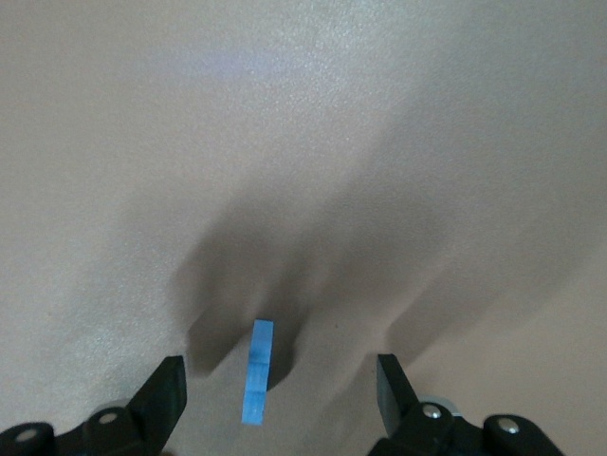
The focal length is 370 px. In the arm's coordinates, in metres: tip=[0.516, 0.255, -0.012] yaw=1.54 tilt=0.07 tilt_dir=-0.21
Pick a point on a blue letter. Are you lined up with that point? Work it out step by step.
Blue letter: pixel (257, 385)
Spot straight below the gripper: (281, 363)
Error right in the image: about -0.007 m
Error up in the image: about 0.006 m, after correcting for the viewing angle (in raw pixels, the point is below the landing spot)
Image right, in the arm's axes = (cos(yaw), sin(yaw)) = (cos(1.54), sin(1.54)) = (0.031, 1.000)
Image up, in the arm's axes = (-sin(yaw), cos(yaw)) = (-1.000, 0.031)
Move = error right * image right + error up * image up = -0.007 * (0.031, 1.000) + 0.006 * (-1.000, 0.031) = (-0.006, -0.007) m
Target = tip + move = (0.516, 0.255) + (-0.006, -0.007) = (0.510, 0.248) m
Distance to move = sqrt((-0.006)^2 + (-0.007)^2) = 0.009 m
Lined up (within 0.02 m)? 0.009 < 0.02, so yes
